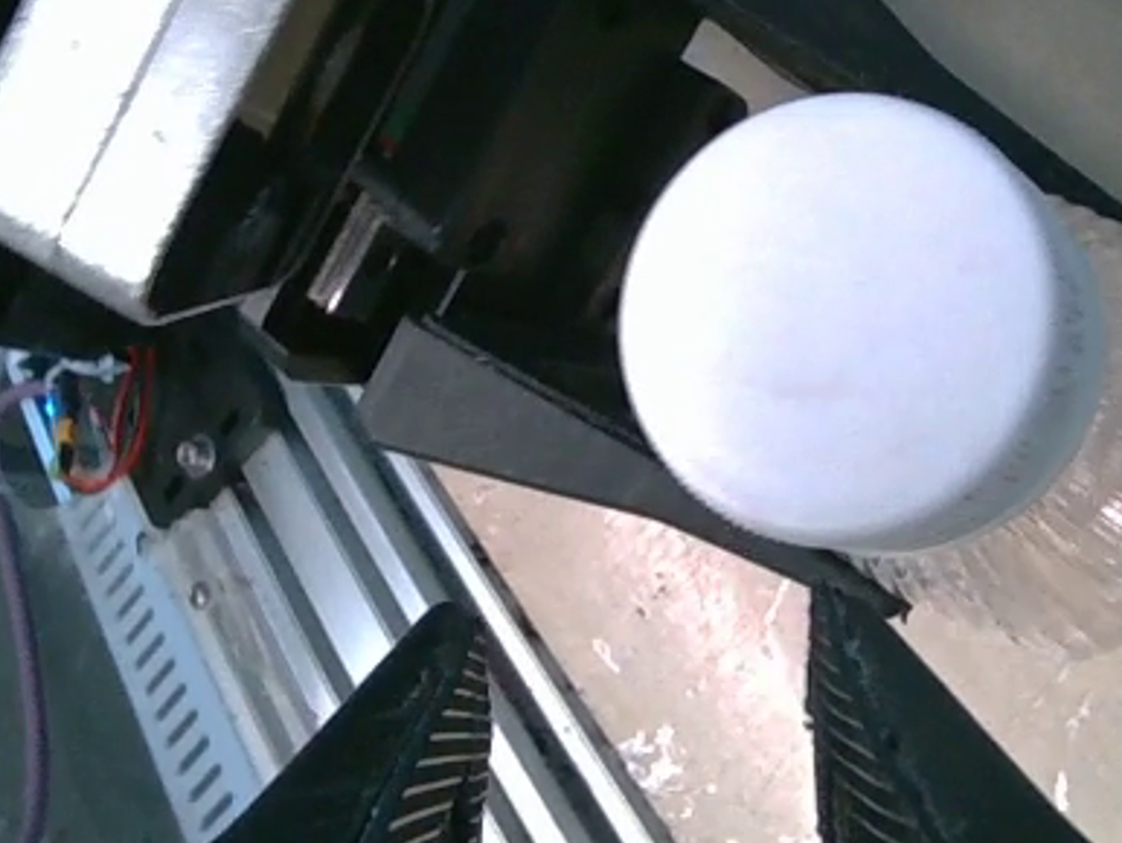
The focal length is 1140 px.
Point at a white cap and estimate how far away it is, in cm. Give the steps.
Position in the image: (864, 327)
Opposite edges: (689, 166), (1028, 505)
Size in pixels = √((1028 − 689)² + (505 − 166)²) = 479 px
True size ≈ 4.1 cm
Depth = focal length × true size / size in pixels = 1140 × 4.1 / 479 = 9.8 cm
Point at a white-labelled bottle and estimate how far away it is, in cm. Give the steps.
Position in the image: (922, 370)
Opposite edges: (834, 549), (1048, 199)
Size in pixels = √((1048 − 834)² + (549 − 199)²) = 410 px
True size ≈ 3.3 cm
Depth = focal length × true size / size in pixels = 1140 × 3.3 / 410 = 9.2 cm
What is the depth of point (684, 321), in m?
0.100
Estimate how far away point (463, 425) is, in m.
0.158
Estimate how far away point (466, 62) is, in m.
0.161
